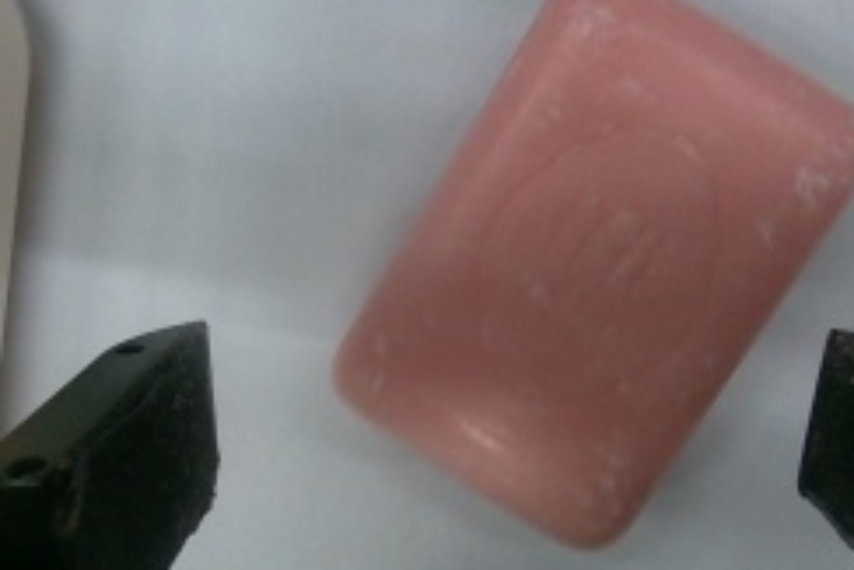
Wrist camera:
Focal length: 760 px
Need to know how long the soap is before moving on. 7.7cm
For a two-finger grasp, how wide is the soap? 5.2cm
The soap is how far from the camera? 11.0cm
